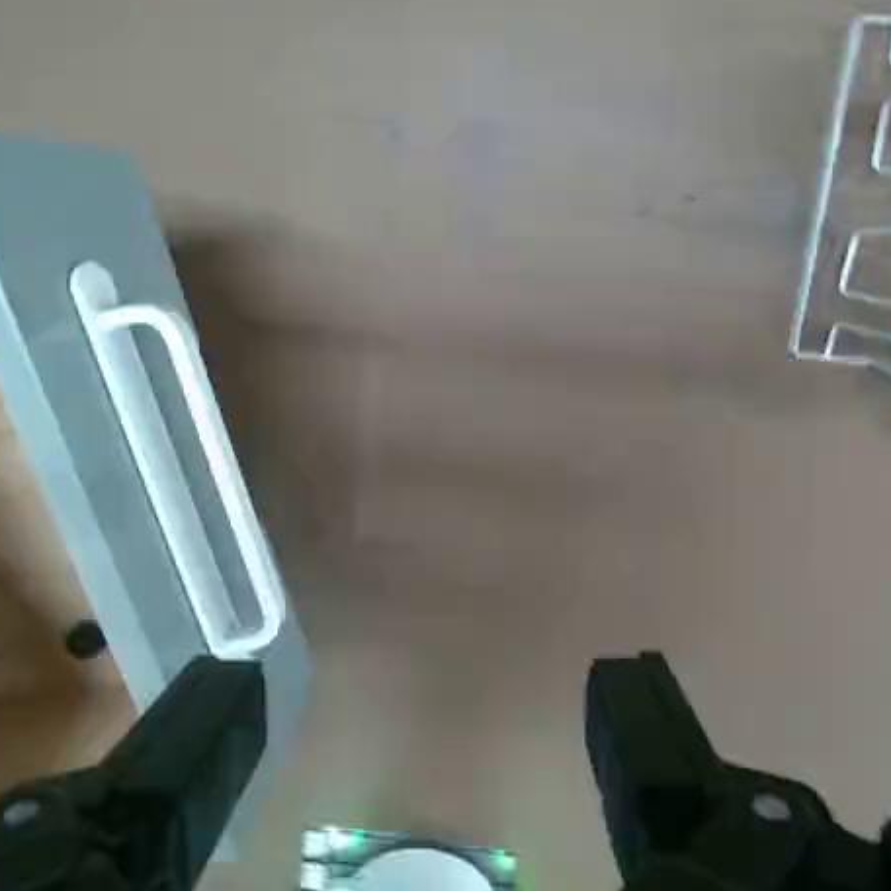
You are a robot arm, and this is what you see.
how long is the white handle near (x=110, y=317) actually, not in the image
1. 165 mm
2. 300 mm

1

I'm about to grab the white handle near (x=110, y=317). How wide is it?
1. 73 mm
2. 39 mm

2

distance from camera to the white handle near (x=110, y=317)?
1. 159 mm
2. 309 mm

2

